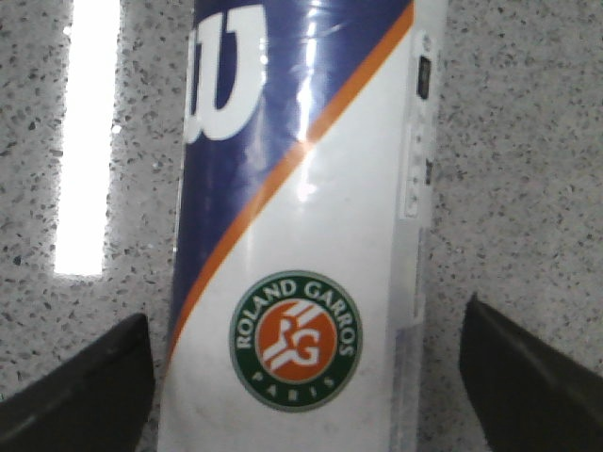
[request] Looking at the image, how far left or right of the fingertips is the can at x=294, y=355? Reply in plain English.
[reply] Laterally, the can at x=294, y=355 lies away from the gripper tips by 0.4 cm left.
